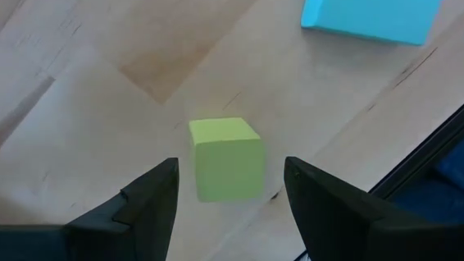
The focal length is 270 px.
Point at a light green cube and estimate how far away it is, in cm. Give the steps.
Location: (229, 153)
Edge pixels: (194, 162), (264, 155)
Span in pixels = sqrt((264 - 194)^2 + (162 - 155)^2) = 70 px
Physical span ≈ 2.9 cm
Distance = focal length * physical span / span in pixels = 270 * 2.9 / 70 = 11.2 cm
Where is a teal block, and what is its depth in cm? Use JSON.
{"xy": [377, 6], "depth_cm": 11.8}
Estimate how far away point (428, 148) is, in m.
0.17
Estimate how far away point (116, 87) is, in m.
0.13
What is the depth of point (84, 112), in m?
0.13
